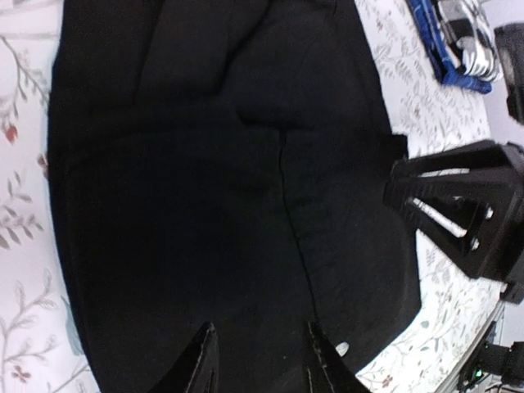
Look at the black cloth at column 223, row 151: is the blue checked cloth at column 446, row 74 to its left or its right in the photo?
A) left B) right
Answer: B
For the gripper to avoid the black cloth at column 223, row 151, is the correct image-space direction down or up?
A) down B) up
Answer: A
To get the black cloth at column 223, row 151 to the blue checked cloth at column 446, row 74, which way does it have to go in the frame: down or up?
A) up B) down
Answer: A
in terms of distance from the camera, is the blue checked cloth at column 446, row 74 farther or closer than the black cloth at column 223, row 151?
A) closer B) farther
Answer: B
